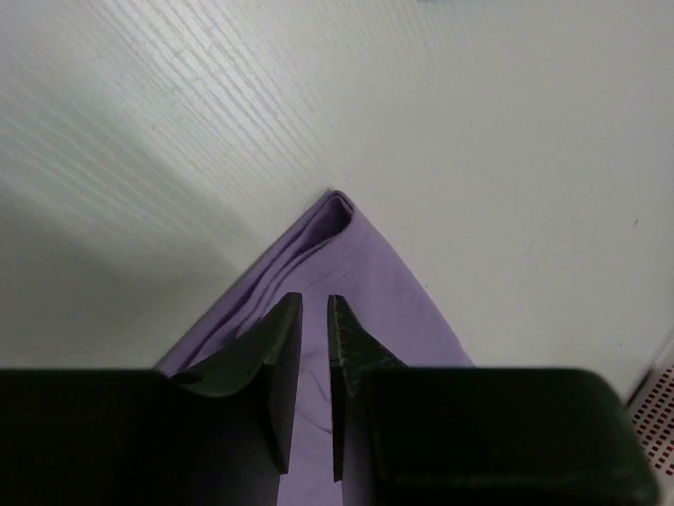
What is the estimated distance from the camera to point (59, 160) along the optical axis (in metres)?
0.134

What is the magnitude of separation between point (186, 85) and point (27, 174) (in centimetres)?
6.0

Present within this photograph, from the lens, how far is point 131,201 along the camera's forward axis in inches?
5.93

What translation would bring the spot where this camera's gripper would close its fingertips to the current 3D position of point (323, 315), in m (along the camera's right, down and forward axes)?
(0.003, 0.014, 0.067)

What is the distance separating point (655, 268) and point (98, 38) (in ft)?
2.032

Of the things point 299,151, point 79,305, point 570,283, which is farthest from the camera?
point 570,283

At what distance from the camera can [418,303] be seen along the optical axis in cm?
25.5

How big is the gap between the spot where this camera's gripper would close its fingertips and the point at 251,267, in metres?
0.051

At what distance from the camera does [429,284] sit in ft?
0.871

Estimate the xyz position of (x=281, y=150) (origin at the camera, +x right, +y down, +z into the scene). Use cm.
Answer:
(-2.0, -4.6, 17.7)

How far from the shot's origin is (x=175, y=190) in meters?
0.158

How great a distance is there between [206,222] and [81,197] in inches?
1.79

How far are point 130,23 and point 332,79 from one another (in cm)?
8.0

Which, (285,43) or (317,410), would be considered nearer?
(285,43)

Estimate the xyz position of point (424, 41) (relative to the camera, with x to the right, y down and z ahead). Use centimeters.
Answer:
(4.6, -10.3, 19.7)

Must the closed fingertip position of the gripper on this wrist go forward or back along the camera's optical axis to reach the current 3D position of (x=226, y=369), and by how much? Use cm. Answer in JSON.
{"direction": "back", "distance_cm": 6.9}

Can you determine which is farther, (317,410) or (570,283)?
(570,283)

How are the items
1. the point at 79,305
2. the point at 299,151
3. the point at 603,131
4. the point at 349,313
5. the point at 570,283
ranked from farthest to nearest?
the point at 570,283 > the point at 603,131 > the point at 299,151 > the point at 79,305 > the point at 349,313

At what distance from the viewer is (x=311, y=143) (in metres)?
0.183

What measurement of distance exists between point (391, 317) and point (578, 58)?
0.693 ft

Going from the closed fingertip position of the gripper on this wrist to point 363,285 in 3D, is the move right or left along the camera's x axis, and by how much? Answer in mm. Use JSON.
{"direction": "right", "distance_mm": 24}

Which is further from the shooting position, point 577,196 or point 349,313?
point 577,196

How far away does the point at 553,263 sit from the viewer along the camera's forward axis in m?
0.351

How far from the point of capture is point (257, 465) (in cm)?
6.9

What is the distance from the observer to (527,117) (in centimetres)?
26.2

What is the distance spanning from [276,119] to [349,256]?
73mm

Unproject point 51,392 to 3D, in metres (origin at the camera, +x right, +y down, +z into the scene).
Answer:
(-0.023, 0.011, 0.034)
